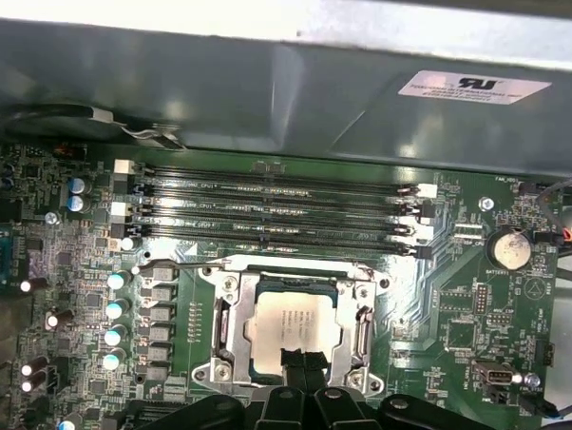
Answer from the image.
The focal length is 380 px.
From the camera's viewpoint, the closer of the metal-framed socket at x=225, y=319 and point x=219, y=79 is point x=219, y=79.
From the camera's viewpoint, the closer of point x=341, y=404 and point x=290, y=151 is point x=341, y=404.
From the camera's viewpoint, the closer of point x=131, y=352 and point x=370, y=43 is point x=370, y=43.
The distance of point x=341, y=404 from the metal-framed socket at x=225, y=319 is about 0.099 m.
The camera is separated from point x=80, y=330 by 0.197 m.
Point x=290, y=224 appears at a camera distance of 0.200 m.
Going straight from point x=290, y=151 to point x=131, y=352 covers 0.136 m.
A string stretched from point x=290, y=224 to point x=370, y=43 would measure 0.152 m.
